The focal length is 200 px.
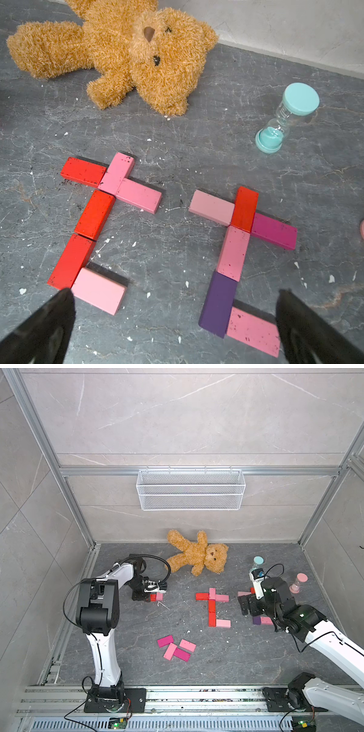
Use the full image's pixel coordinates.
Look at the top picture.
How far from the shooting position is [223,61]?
1.367ft

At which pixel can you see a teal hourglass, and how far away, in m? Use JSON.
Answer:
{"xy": [285, 116], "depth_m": 0.278}

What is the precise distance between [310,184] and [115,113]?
0.341 meters

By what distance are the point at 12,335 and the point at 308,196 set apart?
14.09 inches

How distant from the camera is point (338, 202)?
0.319 m

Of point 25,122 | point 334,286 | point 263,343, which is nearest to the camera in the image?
point 263,343

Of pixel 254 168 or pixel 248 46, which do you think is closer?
pixel 254 168

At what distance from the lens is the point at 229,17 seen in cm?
42.3

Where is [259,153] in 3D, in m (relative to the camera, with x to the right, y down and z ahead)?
(0.129, -0.043, 0.342)

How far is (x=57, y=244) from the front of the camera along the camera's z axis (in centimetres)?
27.1

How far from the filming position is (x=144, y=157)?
32.6cm

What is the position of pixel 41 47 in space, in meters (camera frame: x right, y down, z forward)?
(-0.217, -0.193, 0.311)

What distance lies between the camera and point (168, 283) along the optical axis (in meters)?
0.263

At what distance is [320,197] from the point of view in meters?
0.320

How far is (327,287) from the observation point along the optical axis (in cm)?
27.3

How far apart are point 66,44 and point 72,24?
0.113 feet

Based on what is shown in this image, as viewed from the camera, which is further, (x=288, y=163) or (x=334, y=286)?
(x=288, y=163)

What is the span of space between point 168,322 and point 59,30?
1.403 feet
